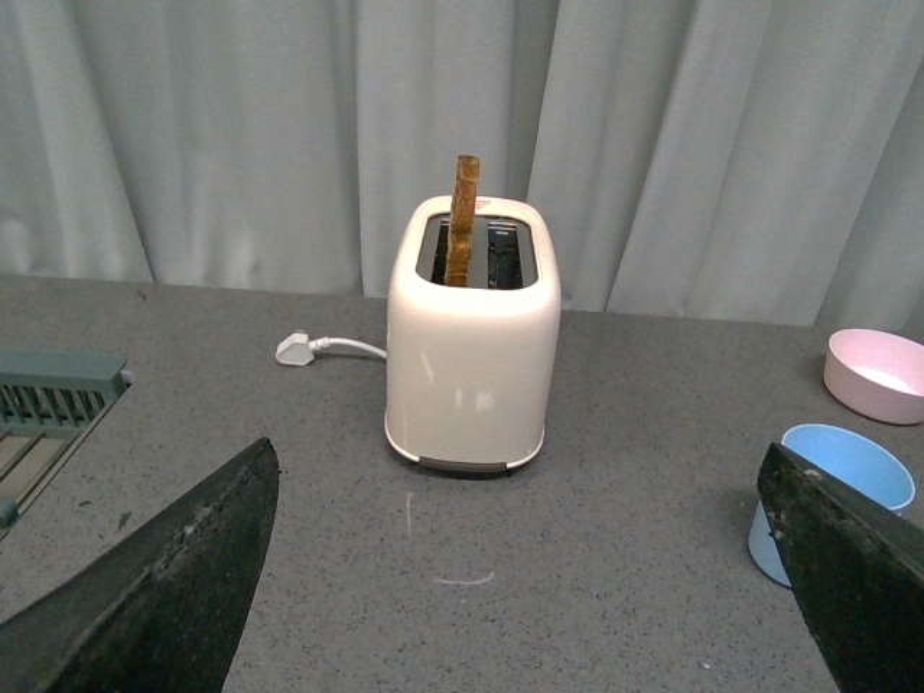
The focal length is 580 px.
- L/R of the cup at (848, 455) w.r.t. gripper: Right.
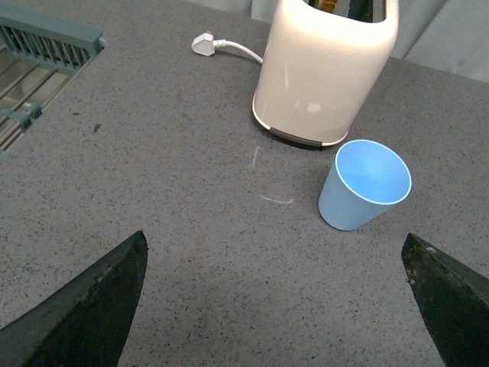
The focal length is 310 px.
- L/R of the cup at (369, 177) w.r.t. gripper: Right.
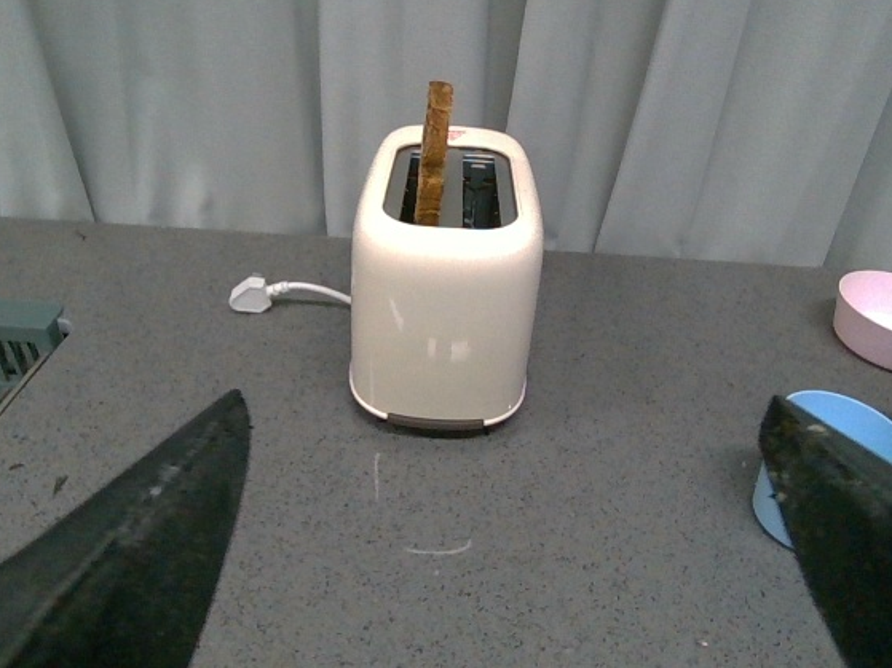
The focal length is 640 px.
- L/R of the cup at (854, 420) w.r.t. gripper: Right.
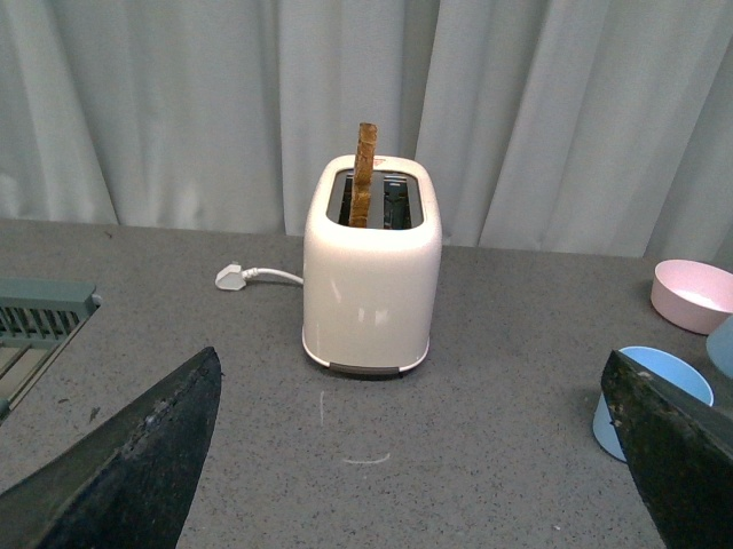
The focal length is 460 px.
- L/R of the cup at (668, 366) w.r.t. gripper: Right.
